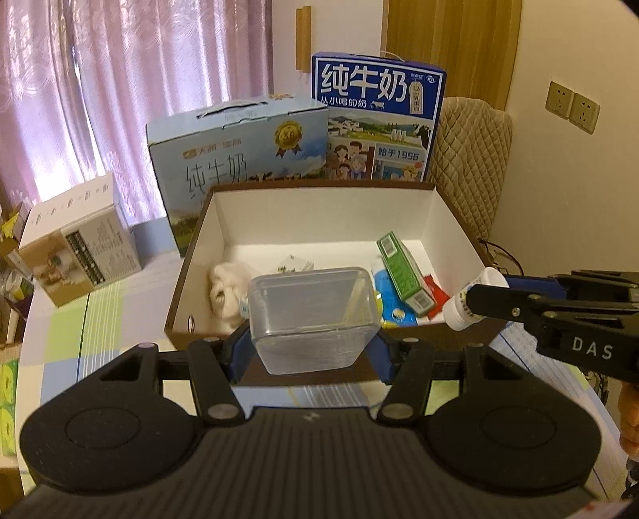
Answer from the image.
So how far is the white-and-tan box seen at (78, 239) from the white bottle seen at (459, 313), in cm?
Looks like 47.3 centimeters.
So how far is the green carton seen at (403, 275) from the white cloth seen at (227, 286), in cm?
Looks like 22.3 centimeters.
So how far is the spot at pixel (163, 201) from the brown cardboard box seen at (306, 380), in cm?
Looks like 31.0 centimeters.
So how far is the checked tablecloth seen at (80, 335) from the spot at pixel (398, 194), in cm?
Looks like 53.9 centimeters.
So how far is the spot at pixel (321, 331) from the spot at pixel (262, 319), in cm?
Looks like 2.3 centimeters.
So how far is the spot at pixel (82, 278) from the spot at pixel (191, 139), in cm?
Looks like 28.2 centimeters.
